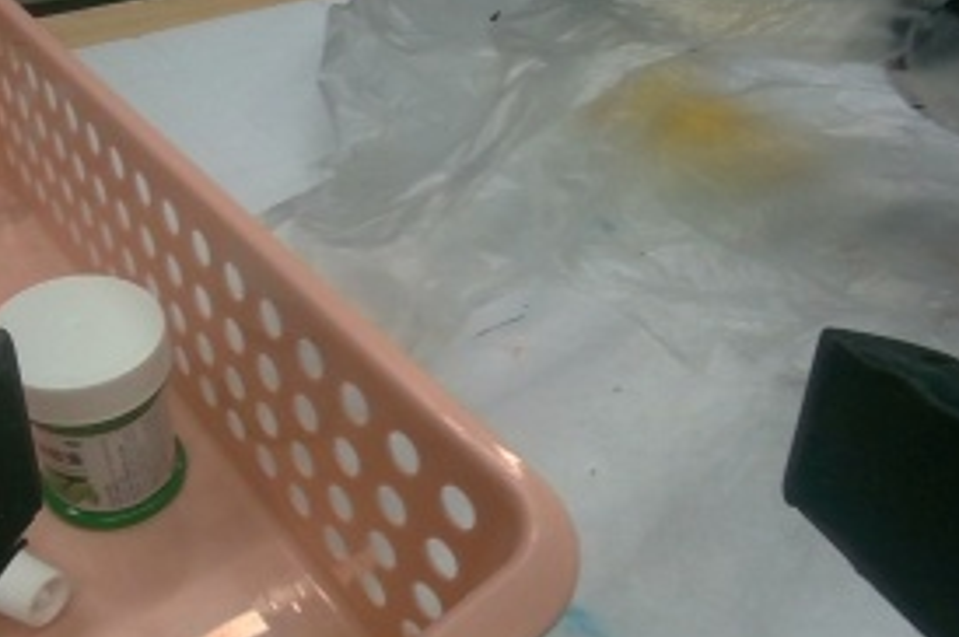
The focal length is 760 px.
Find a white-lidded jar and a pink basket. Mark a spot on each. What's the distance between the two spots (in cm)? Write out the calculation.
White-lidded jar: at (82, 323), depth ≈ 17.6 cm
Pink basket: at (295, 621), depth ≈ 18.8 cm
Offset in the image plane ≈ 8.7 cm
Depth offset = 18.8 - 17.6 = 1.2 cm
Total distance = √(offset in the image plane² + depth offset²) = √(8.7² + 1.2²) = 8.8 cm
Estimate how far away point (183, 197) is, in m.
0.176
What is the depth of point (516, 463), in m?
0.123
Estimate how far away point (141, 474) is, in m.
0.194
